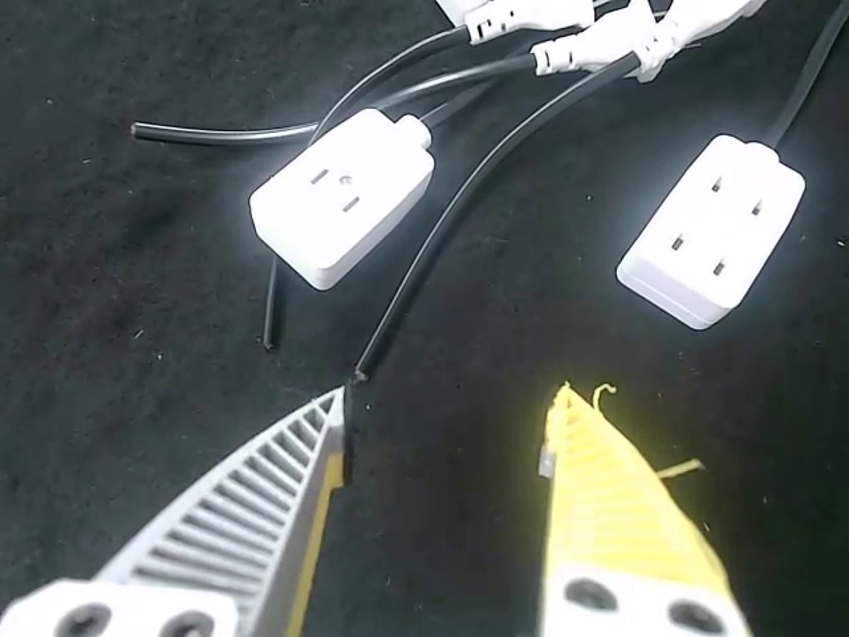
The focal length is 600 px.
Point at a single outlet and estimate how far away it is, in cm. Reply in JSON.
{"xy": [342, 198], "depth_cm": 16.4}
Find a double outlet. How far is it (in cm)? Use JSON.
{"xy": [713, 230], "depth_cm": 15.5}
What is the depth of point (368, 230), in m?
0.163
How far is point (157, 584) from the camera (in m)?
0.076
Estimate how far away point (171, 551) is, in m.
0.082
